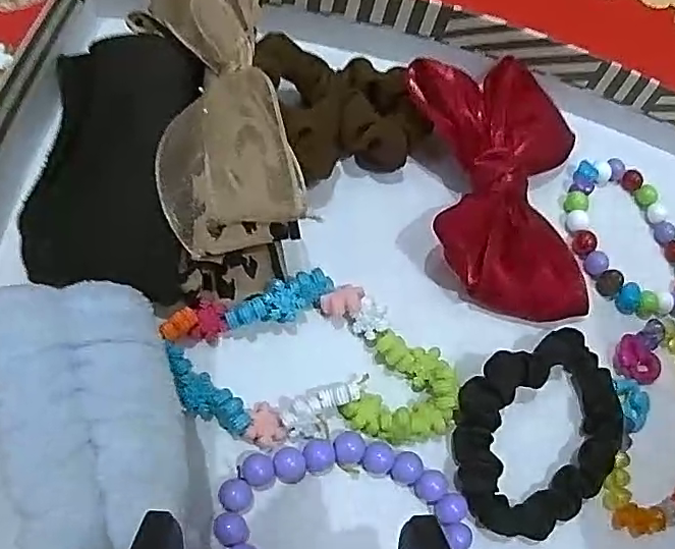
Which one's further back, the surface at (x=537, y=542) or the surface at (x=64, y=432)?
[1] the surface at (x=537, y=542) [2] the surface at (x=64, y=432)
[1]
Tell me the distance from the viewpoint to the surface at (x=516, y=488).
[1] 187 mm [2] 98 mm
[1]
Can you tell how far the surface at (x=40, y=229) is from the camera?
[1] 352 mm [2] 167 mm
[2]
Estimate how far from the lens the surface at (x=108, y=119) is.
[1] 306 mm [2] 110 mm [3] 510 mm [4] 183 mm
[4]
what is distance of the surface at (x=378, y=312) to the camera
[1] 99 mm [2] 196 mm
[2]
